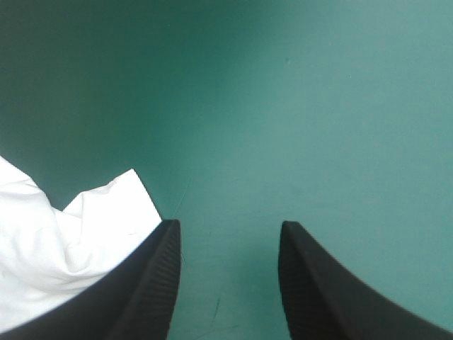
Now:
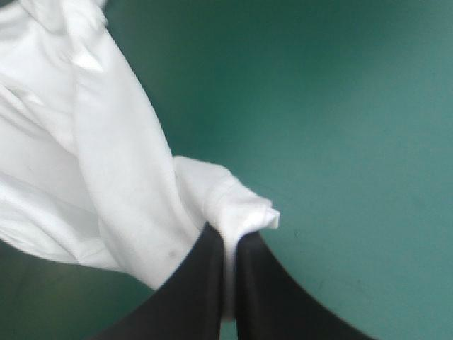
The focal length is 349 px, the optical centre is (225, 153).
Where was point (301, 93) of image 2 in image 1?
[161, 118]
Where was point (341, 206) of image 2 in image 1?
[223, 224]
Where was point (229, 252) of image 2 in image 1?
moved
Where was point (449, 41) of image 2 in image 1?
[288, 33]
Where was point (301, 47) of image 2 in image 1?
[150, 70]
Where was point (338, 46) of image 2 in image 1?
[186, 62]
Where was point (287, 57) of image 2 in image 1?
[138, 83]
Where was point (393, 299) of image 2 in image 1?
hidden
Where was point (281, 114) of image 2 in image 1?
[145, 144]
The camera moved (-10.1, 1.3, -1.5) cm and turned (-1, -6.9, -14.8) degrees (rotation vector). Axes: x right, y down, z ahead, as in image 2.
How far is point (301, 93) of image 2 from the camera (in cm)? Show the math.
Match in image 1: (161, 118)
Lens distortion: small
Corrected for the turn = (161, 118) rotated by (1, 6.9, 14.8) degrees = (215, 103)
Parallax in x = 215 - 301 = -86 px
Pixels from centre = 215 - 225 = -10 px
Depth = (focal length × move right - pixels from centre × move ahead) / parallax = (349 × (-10.1) - (-10) × (-1.5)) / (-86) = (-3524.9 - 15) / (-86) = -3539.9 / (-86) = 41.2 cm
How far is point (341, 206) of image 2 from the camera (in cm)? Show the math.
Match in image 1: (223, 224)
Lens distortion: small
Corrected for the turn = (223, 224) rotated by (1, 6.9, 14.8) degrees = (247, 221)
Parallax in x = 247 - 341 = -94 px
Pixels from centre = 247 - 225 = 22 px
Depth = (focal length × move right - pixels from centre × move ahead) / parallax = (349 × (-10.1) - 22 × (-1.5)) / (-94) = (-3524.9 - (-33)) / (-94) = -3491.9 / (-94) = 37.1 cm
